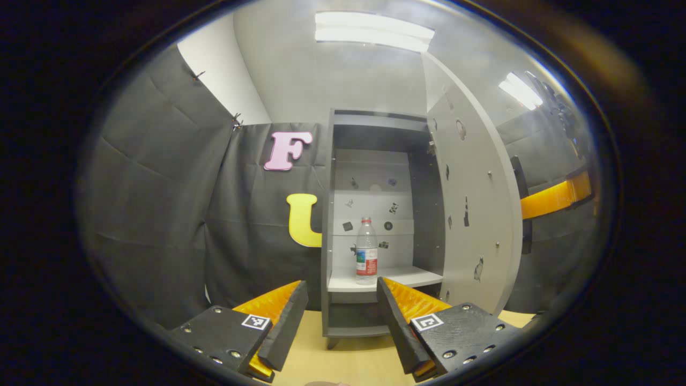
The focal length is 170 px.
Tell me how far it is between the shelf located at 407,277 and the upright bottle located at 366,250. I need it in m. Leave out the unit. 0.190
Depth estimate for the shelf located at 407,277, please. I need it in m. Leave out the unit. 0.459
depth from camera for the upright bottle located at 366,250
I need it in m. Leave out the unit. 0.451
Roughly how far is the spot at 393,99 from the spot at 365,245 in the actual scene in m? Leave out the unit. 2.321
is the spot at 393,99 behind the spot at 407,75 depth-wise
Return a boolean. true
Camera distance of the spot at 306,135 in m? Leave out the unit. 1.075
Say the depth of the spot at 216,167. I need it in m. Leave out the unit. 0.860
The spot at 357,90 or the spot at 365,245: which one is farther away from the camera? spot at 357,90
